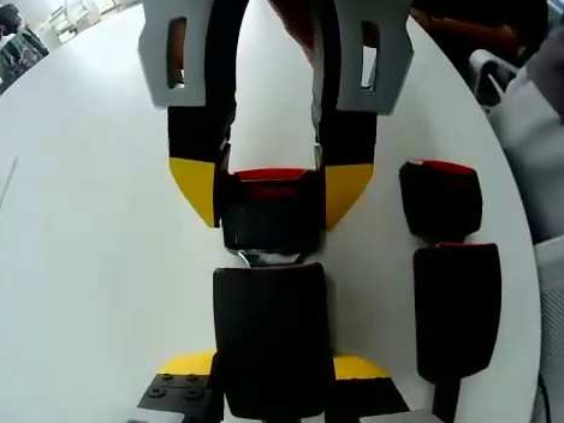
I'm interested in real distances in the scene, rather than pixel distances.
Between pixel column 259, row 161 and pixel column 438, row 137, how far is it? Tell me briefly.

It comes to 14.4 cm.

Where along the depth axis is pixel column 77, row 261, counting from the camera? Tell me briefly.

Its depth is about 13.9 cm.

How distant is pixel column 147, row 410 from pixel column 381, row 139? Tell me briefly.

approx 19.6 cm

Which of these is closer to the viewer: pixel column 147, row 410 or pixel column 373, row 207? Tell me briefly.

Pixel column 147, row 410, it seems.

Is pixel column 278, row 120 more distant from the camera than 10 cm? Return a boolean.

True

Tell me the distance from the viewpoint to pixel column 438, row 137. Tell me briefly.

17.1 cm, roughly.

